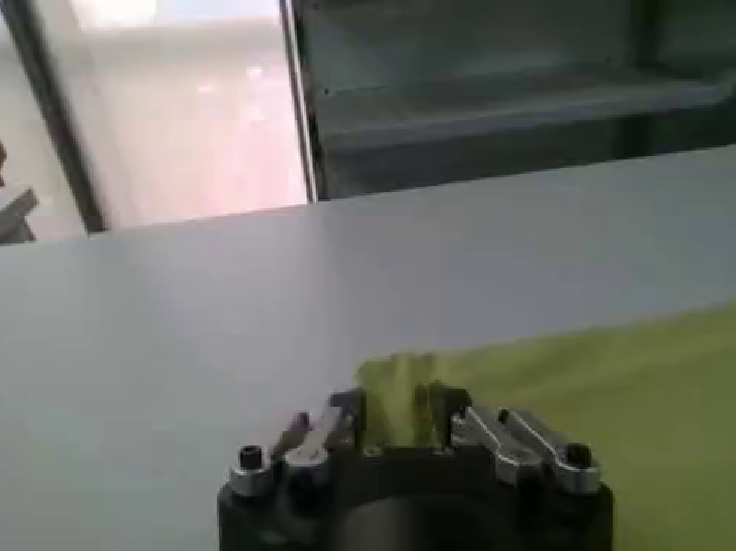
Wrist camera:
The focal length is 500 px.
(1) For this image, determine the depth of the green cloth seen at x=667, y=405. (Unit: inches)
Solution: 8.2 in.
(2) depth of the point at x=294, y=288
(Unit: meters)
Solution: 0.328 m.
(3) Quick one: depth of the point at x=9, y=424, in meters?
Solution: 0.235 m.
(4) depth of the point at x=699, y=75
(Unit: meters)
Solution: 1.157 m.
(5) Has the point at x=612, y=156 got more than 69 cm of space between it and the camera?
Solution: Yep.
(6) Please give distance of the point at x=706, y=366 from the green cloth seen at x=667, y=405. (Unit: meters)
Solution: 0.038 m.
